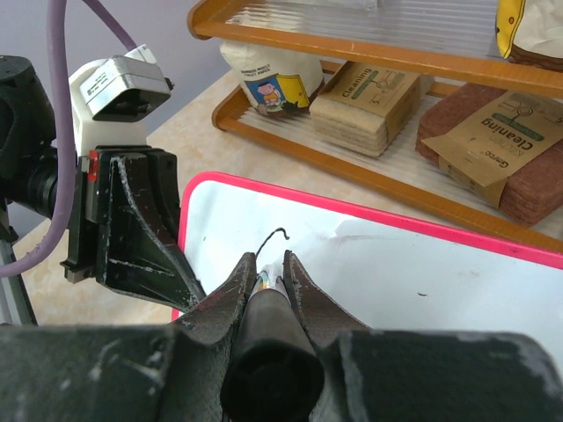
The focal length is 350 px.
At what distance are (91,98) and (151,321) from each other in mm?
284

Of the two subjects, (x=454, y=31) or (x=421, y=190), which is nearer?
(x=454, y=31)

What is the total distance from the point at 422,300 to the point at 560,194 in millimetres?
214

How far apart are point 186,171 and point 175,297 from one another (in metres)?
0.33

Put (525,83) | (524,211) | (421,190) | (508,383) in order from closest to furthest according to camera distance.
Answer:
(508,383), (525,83), (524,211), (421,190)

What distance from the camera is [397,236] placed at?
0.17 meters

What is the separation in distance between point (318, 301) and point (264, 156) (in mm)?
428

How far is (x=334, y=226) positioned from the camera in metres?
0.19

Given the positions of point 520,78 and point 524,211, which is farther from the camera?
point 524,211

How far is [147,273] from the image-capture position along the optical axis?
0.824ft

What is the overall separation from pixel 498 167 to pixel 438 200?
6.9cm

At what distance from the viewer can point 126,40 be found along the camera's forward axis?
9.38 inches

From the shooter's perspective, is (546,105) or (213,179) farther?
(546,105)

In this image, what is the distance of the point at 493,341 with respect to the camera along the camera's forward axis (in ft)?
0.12

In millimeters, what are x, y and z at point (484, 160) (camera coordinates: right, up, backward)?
(187, 49, -315)

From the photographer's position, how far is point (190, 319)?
8.2cm

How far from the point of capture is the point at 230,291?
0.349 feet

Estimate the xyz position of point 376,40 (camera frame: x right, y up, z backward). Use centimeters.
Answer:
(9.1, 16.7, -32.7)

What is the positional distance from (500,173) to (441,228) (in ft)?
0.62

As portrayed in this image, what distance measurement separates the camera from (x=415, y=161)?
0.41m

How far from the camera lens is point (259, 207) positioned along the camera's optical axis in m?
0.21

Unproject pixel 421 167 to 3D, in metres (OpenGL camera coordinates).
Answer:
(0.166, 0.055, -0.406)

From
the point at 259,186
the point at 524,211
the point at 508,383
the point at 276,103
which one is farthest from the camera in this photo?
the point at 276,103
